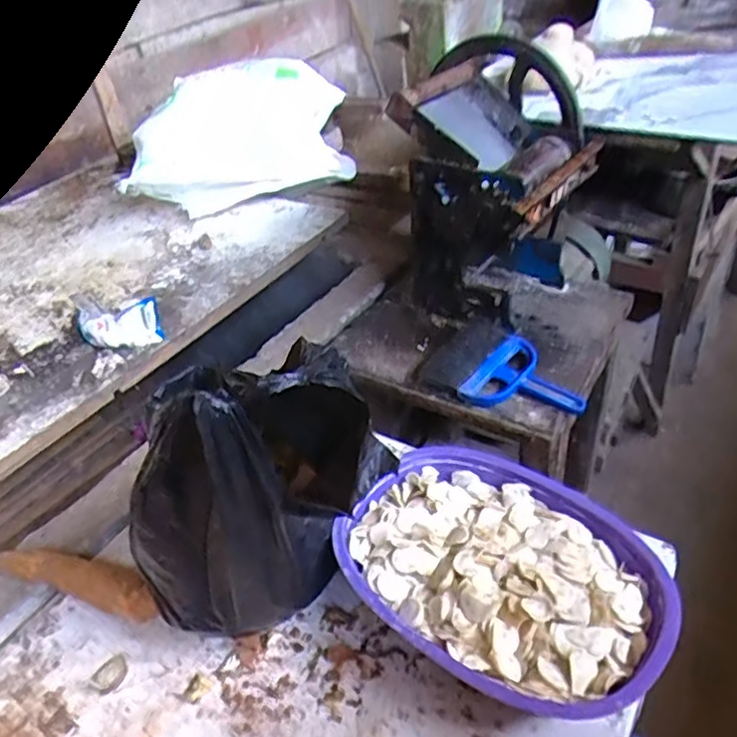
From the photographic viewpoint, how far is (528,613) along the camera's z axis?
53.3cm

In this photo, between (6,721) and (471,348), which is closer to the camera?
(6,721)

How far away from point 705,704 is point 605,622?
3.273ft

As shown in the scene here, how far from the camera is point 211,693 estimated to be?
578 millimetres

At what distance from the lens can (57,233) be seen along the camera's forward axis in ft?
4.434

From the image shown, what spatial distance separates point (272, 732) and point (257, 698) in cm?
3.4

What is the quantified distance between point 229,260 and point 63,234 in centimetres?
42.2

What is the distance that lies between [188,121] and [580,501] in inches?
44.28

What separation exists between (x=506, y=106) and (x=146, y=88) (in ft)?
4.371

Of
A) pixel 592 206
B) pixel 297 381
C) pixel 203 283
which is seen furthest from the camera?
pixel 592 206

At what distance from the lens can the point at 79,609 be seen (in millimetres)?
660

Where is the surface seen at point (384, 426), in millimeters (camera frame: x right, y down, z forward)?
(34, 122, 1349)

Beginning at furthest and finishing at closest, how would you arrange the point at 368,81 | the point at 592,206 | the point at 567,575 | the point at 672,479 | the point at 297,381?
the point at 368,81 > the point at 672,479 > the point at 592,206 > the point at 567,575 > the point at 297,381

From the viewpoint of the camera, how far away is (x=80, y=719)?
577 mm

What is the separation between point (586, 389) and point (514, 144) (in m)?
0.360

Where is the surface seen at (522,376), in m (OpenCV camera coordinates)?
(0.203, 0.011, 0.848)

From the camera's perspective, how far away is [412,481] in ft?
2.266

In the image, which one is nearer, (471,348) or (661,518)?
(471,348)

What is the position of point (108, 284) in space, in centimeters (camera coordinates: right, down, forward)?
(-46.9, -15.1, 115.6)

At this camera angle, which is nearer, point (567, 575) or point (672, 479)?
point (567, 575)

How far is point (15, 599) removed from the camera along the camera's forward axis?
675 mm

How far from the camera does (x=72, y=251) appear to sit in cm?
128.0

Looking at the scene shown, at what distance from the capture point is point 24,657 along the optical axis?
62.7 cm
